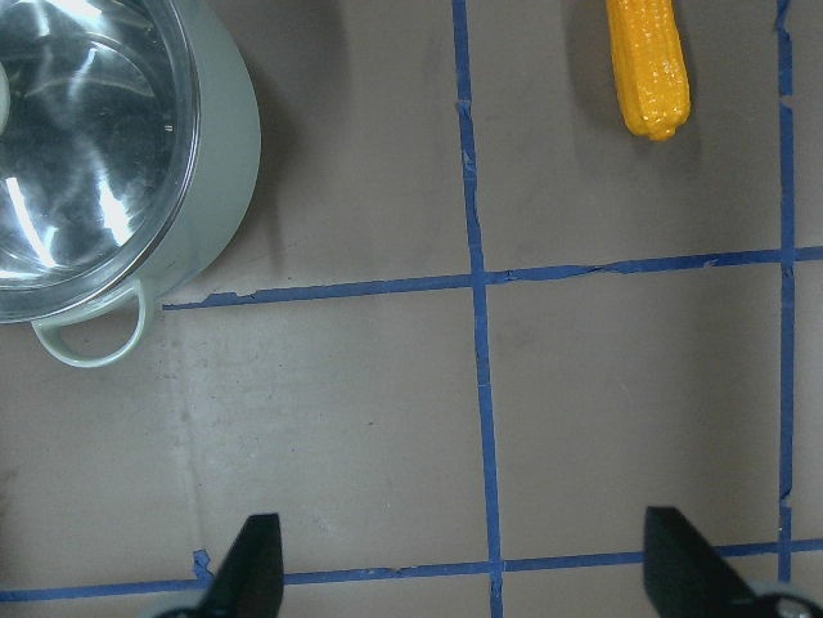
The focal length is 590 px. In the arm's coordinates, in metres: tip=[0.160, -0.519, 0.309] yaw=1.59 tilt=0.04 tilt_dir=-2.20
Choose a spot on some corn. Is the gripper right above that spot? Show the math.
Corn: pixel (647, 52)
Going straight down, the gripper lands at: (444, 356)
Error right in the image ≈ 0.139 m
Error up in the image ≈ 0.213 m
Image right, in the arm's axes = (cos(yaw), sin(yaw)) = (cos(1.59), sin(1.59)) = (-0.019, 1.000)
Image up, in the arm's axes = (-sin(yaw), cos(yaw)) = (-1.000, -0.019)
Move = error right × image right + error up × image up = 0.139 × (-0.019, 1.000) + 0.213 × (-1.000, -0.019) = (-0.216, 0.135) m
Target = tip + move = (0.160, -0.519) + (-0.216, 0.135) = (-0.056, -0.384) m
Length of the move = √((-0.216)² + 0.135²) = 0.255 m
Lined up (within 0.02 m)? 0.255 ≥ 0.02, so no
